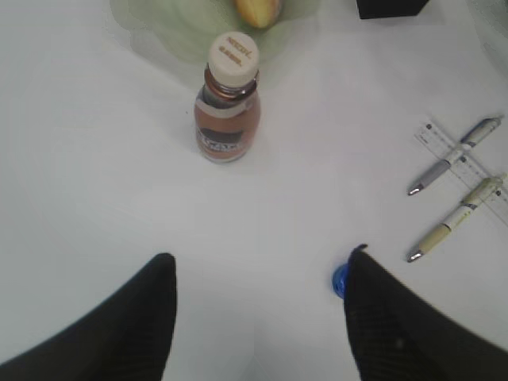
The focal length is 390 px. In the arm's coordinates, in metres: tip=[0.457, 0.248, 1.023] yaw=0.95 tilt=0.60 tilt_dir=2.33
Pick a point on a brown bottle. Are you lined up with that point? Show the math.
Brown bottle: at (226, 107)
Where the gripper would land, going straight down: (222, 270)
Gap right in the image: about -0.005 m
Gap up in the image: about 0.117 m
Image right, in the arm's axes = (cos(yaw), sin(yaw)) = (cos(0.95), sin(0.95)) = (0.582, 0.813)
Image up, in the arm's axes = (-sin(yaw), cos(yaw)) = (-0.813, 0.582)
Move = gap right * image right + gap up * image up = -0.005 * (0.582, 0.813) + 0.117 * (-0.813, 0.582) = (-0.098, 0.064) m
Target = tip + move = (0.457, 0.248) + (-0.098, 0.064) = (0.359, 0.312) m
Length of the move = sqrt((-0.098)^2 + 0.064^2) = 0.117 m
Lined up (within 0.02 m)? 0.117 >= 0.02, so no
